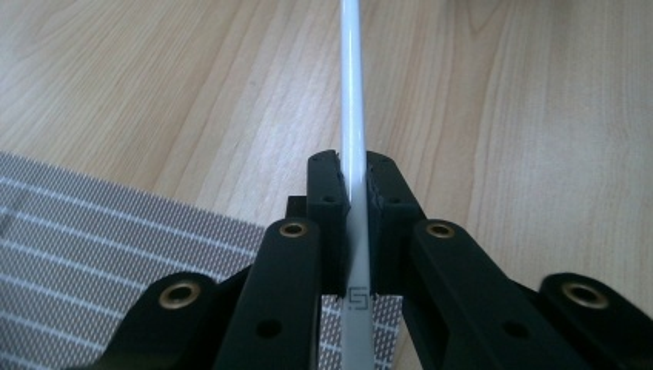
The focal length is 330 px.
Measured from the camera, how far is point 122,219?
14.7cm

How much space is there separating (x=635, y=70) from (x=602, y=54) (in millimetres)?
16

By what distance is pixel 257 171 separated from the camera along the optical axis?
0.15 metres

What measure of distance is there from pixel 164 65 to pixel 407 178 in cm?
13.9

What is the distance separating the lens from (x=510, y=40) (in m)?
0.18

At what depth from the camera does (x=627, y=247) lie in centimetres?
13.7

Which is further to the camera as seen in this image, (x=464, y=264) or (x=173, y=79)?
(x=173, y=79)

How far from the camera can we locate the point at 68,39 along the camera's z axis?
18.4cm

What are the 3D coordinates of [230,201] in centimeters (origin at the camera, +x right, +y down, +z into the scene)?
(-4.2, 0.8, 14.9)

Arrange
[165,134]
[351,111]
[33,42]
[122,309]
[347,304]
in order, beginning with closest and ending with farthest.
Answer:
1. [347,304]
2. [351,111]
3. [122,309]
4. [165,134]
5. [33,42]

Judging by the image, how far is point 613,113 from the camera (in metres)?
0.16

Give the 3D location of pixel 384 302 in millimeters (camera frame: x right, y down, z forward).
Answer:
(23, 47, 132)

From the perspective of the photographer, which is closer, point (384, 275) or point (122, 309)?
point (384, 275)

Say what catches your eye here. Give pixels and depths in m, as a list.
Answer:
- bare wooden table (541,116): 0.160 m
- white stick (354,139): 0.106 m

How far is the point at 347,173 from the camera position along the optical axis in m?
0.10

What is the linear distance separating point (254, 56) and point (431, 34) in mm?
96

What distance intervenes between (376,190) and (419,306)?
0.03m

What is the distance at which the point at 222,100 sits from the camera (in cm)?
16.7
